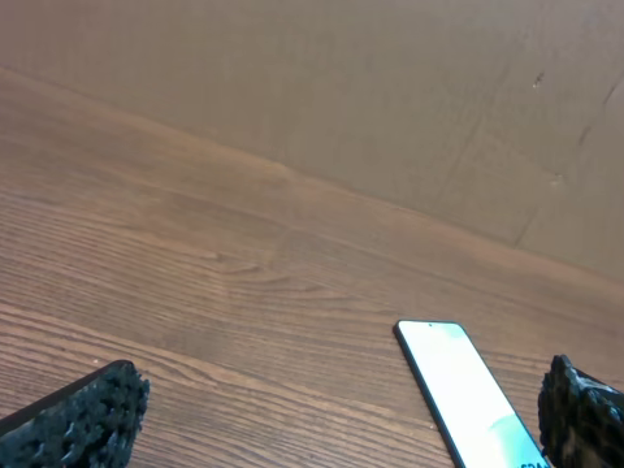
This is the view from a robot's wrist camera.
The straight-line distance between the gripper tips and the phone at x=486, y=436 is 26.7 cm.
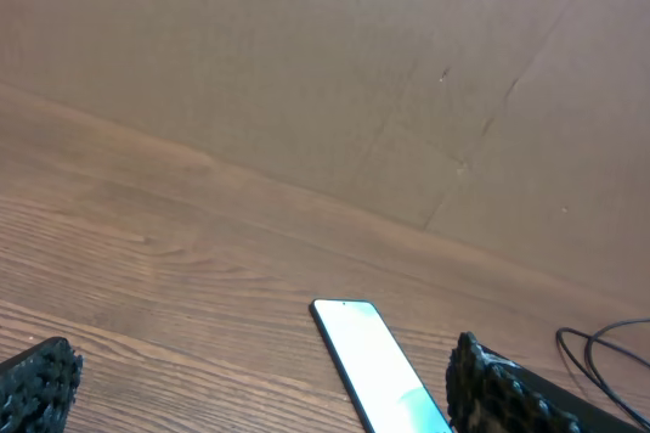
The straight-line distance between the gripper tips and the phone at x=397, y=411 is 26.4 cm.
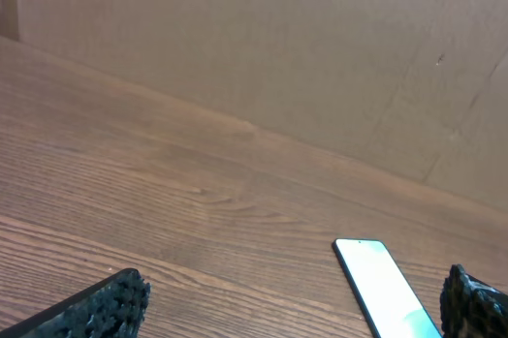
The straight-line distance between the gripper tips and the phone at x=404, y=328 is 26.7 cm.
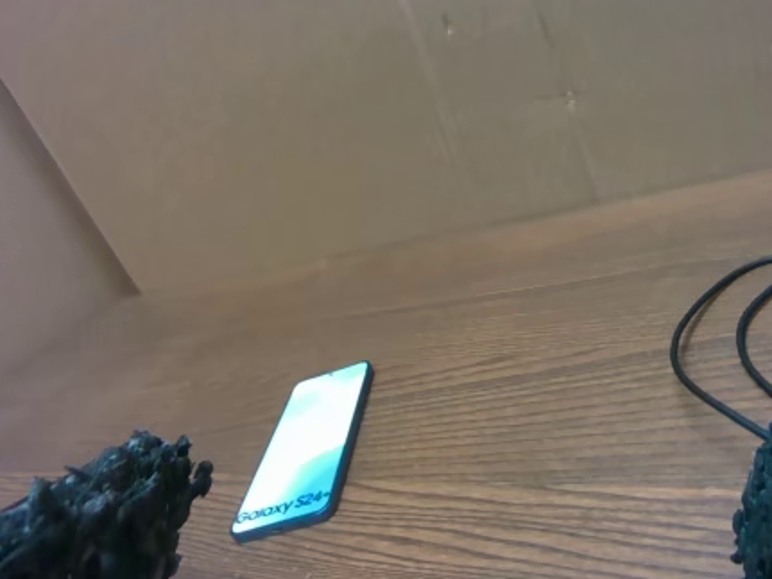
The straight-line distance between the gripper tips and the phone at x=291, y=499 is 33.8 cm.
